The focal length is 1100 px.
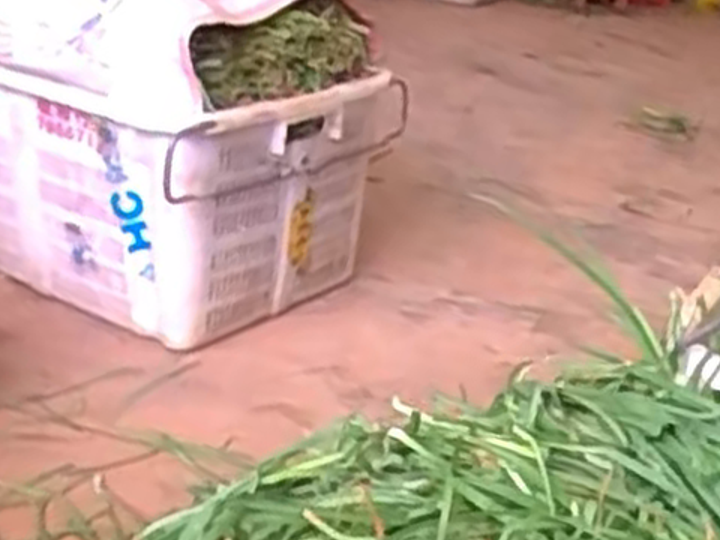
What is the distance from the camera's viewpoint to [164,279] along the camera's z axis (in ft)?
5.232

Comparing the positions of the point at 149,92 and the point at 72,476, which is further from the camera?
the point at 149,92

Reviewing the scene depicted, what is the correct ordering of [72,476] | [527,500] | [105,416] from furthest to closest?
1. [105,416]
2. [72,476]
3. [527,500]

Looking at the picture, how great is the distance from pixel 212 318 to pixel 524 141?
112.2 centimetres

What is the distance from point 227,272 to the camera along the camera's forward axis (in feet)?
5.421

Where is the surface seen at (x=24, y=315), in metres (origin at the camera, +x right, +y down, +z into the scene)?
(-0.502, 0.067, 1.733)

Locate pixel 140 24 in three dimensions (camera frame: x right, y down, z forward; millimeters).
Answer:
(-291, -327, 1494)

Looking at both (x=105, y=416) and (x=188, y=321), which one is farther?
(x=188, y=321)

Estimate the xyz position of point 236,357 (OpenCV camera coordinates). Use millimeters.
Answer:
(-177, 126, 1632)

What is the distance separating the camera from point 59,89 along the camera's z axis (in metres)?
1.569

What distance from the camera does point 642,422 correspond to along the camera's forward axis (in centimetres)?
80.5

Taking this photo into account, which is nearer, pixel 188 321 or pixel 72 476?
pixel 72 476

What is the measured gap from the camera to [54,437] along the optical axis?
1424 millimetres

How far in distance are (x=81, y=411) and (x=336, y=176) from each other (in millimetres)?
518

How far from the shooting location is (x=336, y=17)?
165.7cm

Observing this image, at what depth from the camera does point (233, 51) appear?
1551 mm

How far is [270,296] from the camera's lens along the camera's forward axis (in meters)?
1.745

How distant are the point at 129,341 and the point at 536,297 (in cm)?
65.5

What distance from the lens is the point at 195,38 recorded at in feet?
4.842

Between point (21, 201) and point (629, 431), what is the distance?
116.2cm

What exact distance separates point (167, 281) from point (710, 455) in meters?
0.986

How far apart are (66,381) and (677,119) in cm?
175.3

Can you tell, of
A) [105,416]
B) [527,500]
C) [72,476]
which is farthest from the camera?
[105,416]
